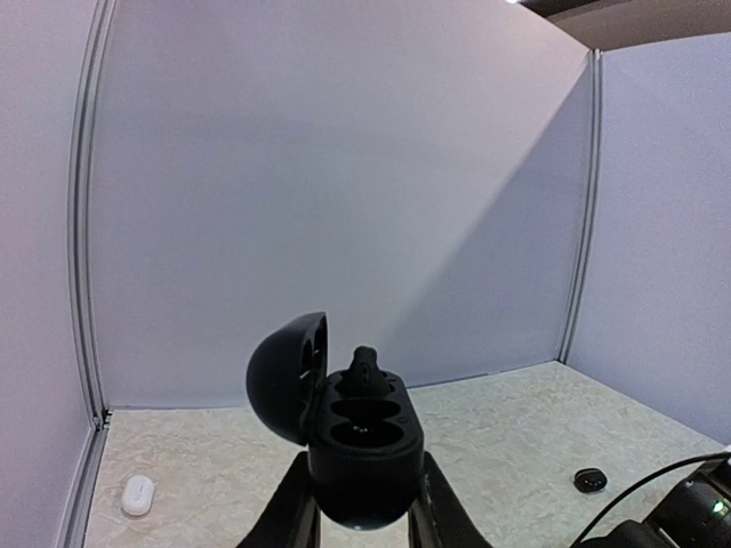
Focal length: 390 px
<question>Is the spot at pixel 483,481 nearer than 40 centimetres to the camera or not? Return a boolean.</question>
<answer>False</answer>
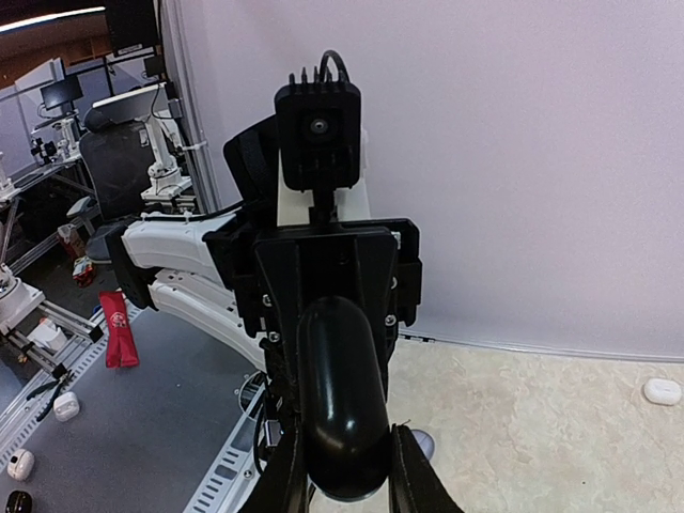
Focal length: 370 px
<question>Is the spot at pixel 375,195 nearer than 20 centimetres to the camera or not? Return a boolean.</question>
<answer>False</answer>
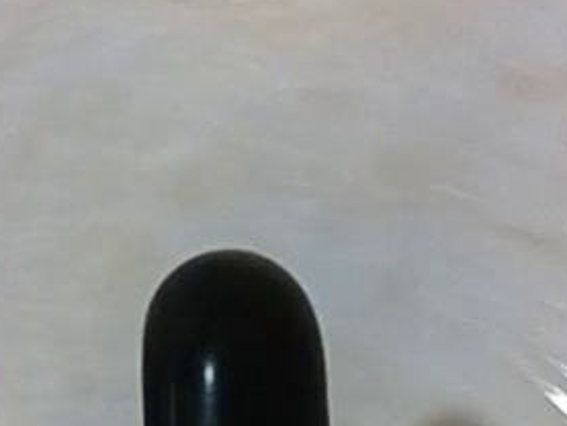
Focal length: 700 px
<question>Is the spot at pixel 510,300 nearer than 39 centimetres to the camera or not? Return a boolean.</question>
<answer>True</answer>
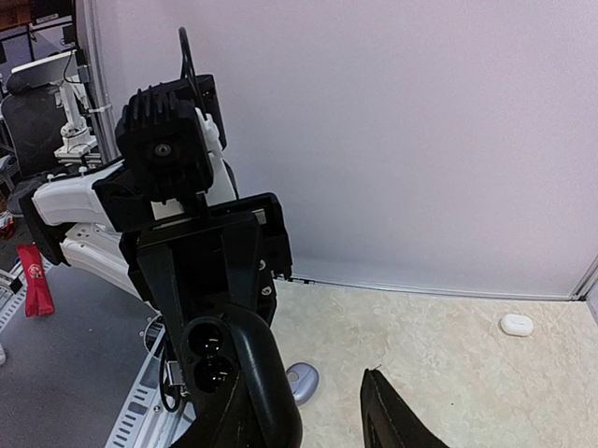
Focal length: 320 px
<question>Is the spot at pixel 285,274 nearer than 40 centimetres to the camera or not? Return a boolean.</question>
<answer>True</answer>
